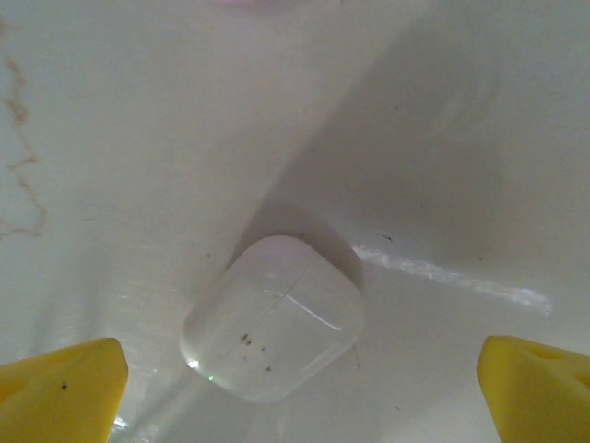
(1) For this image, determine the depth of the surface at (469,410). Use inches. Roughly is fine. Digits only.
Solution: 5
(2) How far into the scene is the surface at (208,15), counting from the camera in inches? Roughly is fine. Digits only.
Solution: 4
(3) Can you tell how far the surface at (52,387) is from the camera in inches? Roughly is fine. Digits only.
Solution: 3
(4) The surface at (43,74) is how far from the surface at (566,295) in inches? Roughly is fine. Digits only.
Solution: 7
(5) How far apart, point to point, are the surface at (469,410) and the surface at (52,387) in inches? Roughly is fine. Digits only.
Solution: 5
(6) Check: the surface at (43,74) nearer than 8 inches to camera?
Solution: Yes
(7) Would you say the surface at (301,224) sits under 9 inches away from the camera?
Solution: Yes
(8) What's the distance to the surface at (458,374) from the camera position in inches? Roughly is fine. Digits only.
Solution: 5
